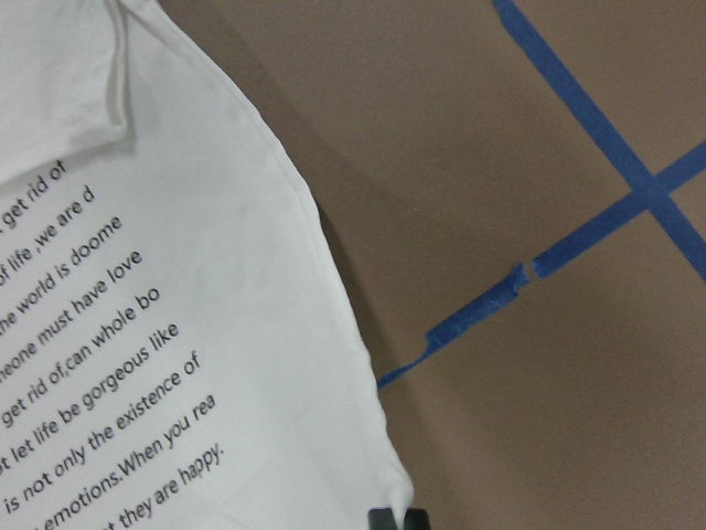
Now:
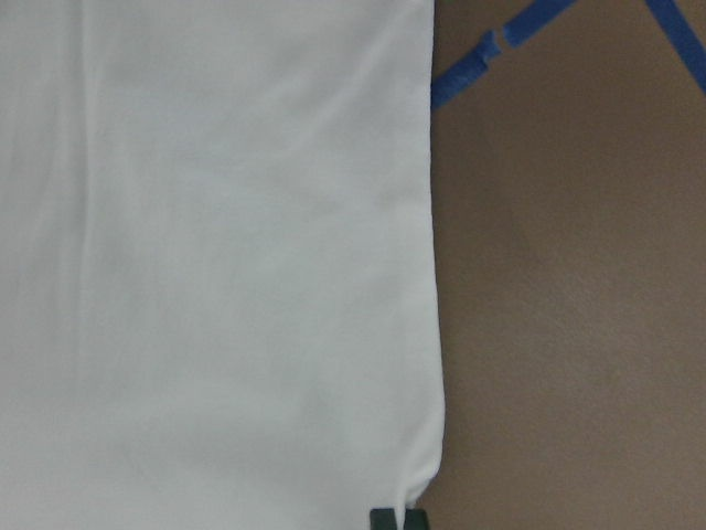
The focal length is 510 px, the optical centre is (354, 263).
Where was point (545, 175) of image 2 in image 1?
[572, 389]
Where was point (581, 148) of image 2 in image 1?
[608, 369]
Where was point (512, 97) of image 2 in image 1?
[540, 320]
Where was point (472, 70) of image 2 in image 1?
[504, 295]
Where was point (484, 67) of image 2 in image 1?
[515, 294]
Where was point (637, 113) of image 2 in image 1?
[665, 340]
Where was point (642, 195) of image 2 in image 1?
[673, 418]
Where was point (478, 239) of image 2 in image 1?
[507, 440]
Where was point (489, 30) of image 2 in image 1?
[519, 263]
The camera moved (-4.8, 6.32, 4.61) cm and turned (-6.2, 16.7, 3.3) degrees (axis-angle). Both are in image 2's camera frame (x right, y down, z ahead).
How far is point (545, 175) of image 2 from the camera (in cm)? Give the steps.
Same point in image 1: (572, 389)
Lens distortion: small
Without the rotation = (572, 389) rotated by (6.2, -16.7, -3.3) degrees = (414, 317)
Parallax in y = 317 - 175 = 142 px
Pixels from centre = 317 - 263 = 54 px
Depth = (focal length * move down - pixels from centre * move ahead) / parallax = (510 * 6.32 - 54 * 4.61) / 142 = (3223.2 - 248.94) / 142 = 2974.26 / 142 = 20.9 cm
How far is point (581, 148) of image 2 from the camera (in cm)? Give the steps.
Same point in image 1: (608, 369)
Lens distortion: small
Without the rotation = (608, 369) rotated by (6.2, -16.7, -3.3) degrees = (443, 296)
Parallax in y = 296 - 148 = 148 px
Pixels from centre = 296 - 263 = 33 px
Depth = (focal length * move down - pixels from centre * move ahead) / parallax = (510 * 6.32 - 33 * 4.61) / 148 = (3223.2 - 152.13) / 148 = 3071.07 / 148 = 20.8 cm
